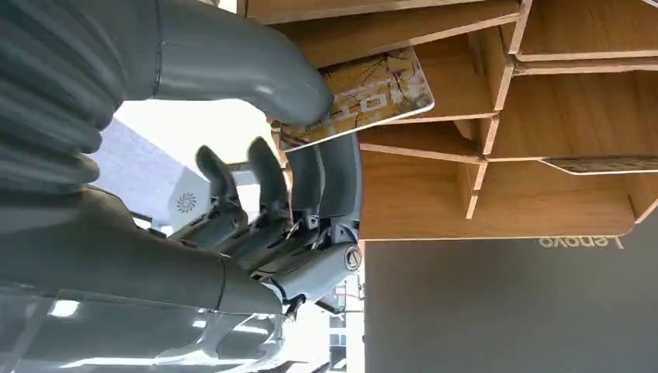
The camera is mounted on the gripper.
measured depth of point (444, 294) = 274 millimetres.
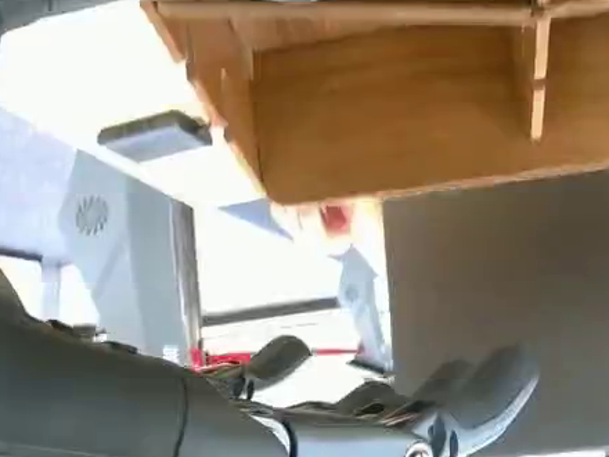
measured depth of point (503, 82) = 209 millimetres.
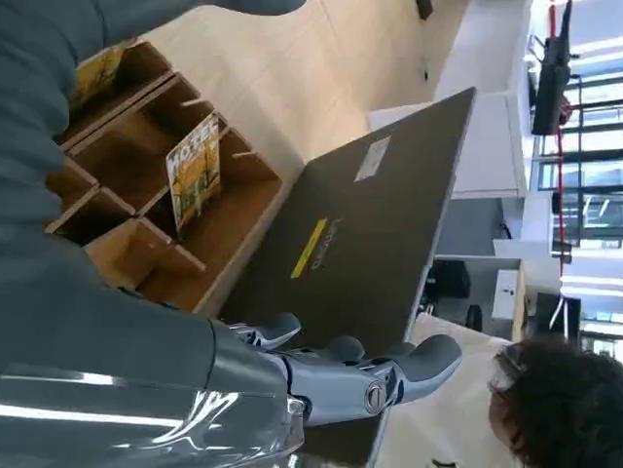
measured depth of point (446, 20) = 1134 millimetres.
